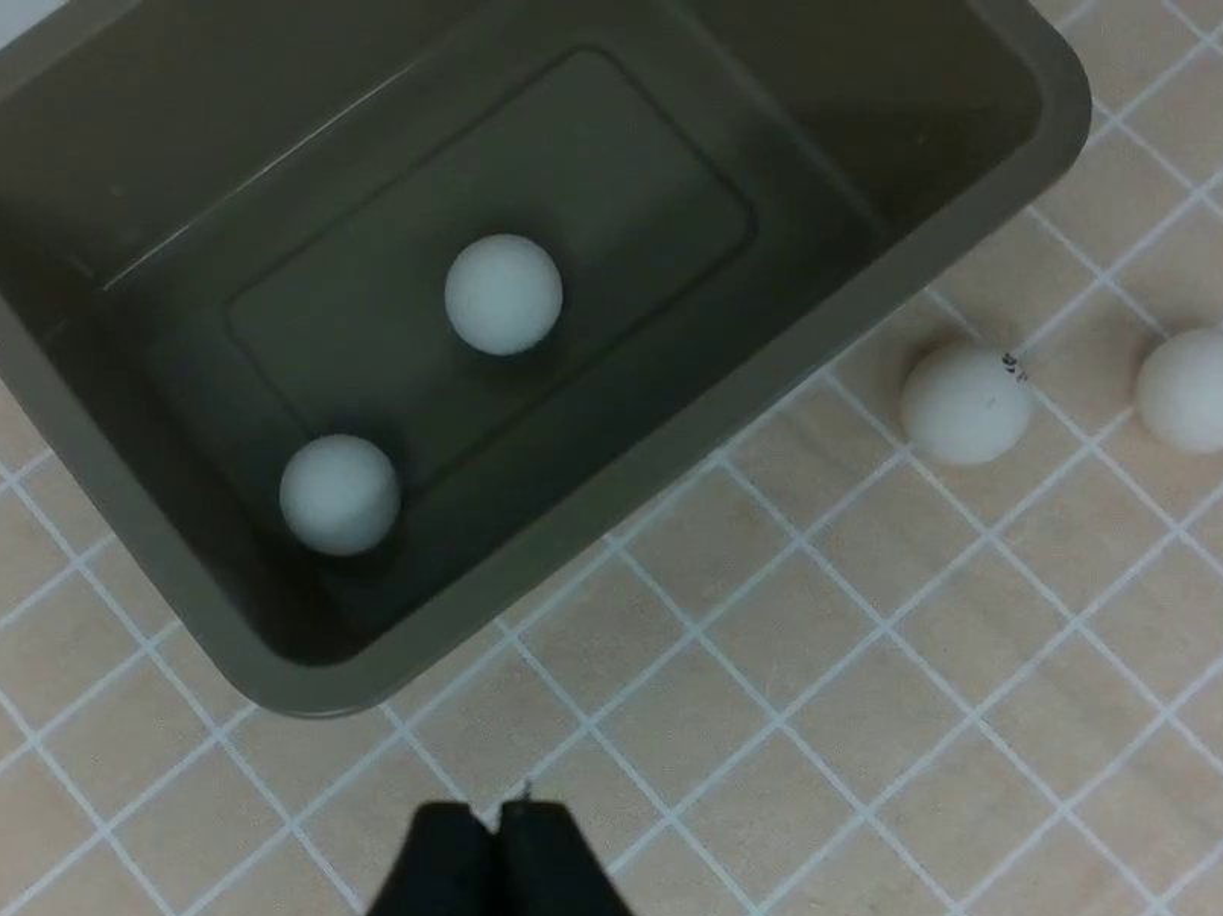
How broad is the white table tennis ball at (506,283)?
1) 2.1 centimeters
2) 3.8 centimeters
2)
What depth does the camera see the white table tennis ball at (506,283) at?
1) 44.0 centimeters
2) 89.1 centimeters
1)
